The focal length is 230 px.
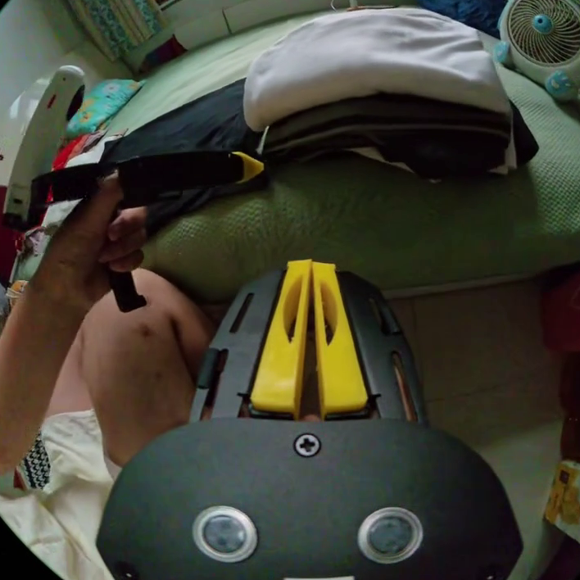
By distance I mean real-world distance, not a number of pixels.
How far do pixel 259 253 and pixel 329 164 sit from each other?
14.6 cm

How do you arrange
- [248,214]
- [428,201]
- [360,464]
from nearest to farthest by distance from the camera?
[360,464], [428,201], [248,214]

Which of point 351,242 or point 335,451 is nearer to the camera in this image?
point 335,451

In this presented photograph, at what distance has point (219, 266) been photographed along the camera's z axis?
1.057ft

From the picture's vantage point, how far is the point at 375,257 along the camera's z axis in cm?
25.9

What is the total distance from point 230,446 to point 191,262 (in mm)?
324

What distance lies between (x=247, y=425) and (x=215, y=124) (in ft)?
1.66

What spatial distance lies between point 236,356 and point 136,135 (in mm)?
783

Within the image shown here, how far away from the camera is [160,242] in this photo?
13.71 inches

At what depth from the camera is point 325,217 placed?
0.26 m

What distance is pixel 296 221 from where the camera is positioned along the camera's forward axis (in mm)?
272

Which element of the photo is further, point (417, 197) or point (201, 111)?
point (201, 111)

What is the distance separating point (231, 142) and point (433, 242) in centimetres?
36.2

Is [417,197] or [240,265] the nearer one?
[417,197]

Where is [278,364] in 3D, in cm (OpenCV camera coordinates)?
(-0.4, 2.4, 7.2)

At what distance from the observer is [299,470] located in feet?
0.14

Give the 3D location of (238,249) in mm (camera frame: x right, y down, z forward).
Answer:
(-69, -53, 303)

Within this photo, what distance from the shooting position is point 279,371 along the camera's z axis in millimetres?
70

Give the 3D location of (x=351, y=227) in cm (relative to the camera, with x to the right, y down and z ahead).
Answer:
(7.2, -7.3, 25.6)

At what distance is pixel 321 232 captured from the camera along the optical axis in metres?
0.27

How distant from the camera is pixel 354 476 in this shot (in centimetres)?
4.1

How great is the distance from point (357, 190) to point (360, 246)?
0.07m

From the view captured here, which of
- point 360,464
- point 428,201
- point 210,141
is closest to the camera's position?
point 360,464
